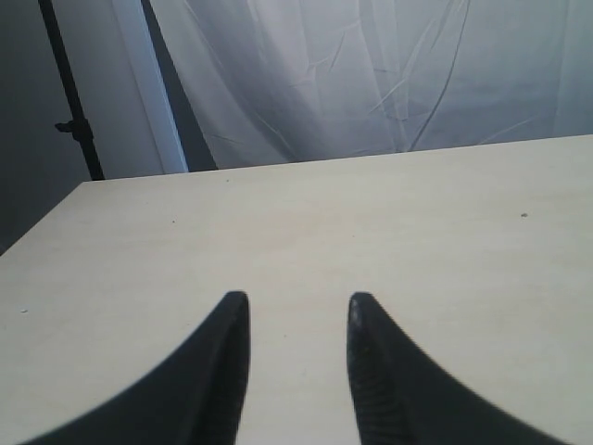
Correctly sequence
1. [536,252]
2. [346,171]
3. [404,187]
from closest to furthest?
[536,252]
[404,187]
[346,171]

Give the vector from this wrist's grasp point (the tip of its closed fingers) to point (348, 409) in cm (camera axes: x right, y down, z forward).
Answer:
(3.5, 10.9, 19.2)

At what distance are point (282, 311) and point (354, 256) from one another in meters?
0.101

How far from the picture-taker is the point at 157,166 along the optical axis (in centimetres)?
109.3

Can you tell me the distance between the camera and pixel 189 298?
1.427 ft

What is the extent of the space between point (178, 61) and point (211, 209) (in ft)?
1.407

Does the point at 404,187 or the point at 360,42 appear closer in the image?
the point at 404,187

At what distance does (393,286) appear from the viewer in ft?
1.355

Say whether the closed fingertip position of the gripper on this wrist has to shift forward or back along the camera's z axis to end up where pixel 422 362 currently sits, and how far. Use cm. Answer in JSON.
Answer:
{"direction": "back", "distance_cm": 3.7}

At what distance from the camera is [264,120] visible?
88.4 centimetres

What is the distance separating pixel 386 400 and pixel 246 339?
46 millimetres

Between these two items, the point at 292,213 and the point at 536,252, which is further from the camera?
the point at 292,213

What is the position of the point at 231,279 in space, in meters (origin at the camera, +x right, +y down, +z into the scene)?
(-0.064, 0.077, 0.454)

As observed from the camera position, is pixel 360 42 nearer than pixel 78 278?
No

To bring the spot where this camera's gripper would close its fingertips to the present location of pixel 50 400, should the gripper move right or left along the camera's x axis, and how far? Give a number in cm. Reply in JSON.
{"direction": "left", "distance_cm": 18.8}

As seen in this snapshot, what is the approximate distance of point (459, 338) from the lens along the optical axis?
0.352 m

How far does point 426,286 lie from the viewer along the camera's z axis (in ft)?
1.335

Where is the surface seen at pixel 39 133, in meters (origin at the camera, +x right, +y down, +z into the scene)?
(-0.501, -0.134, 0.901)

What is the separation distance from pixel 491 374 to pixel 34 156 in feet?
3.049

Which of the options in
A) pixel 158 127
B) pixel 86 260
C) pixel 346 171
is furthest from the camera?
pixel 158 127

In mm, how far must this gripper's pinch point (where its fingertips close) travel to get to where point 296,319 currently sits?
281

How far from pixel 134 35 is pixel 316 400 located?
0.825 metres

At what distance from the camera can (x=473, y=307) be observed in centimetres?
37.8

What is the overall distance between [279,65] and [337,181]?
0.294 meters

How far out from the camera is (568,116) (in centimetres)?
77.2

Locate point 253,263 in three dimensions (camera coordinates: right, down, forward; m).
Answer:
(-0.043, 0.064, 0.471)

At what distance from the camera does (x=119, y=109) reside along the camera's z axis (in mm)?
978
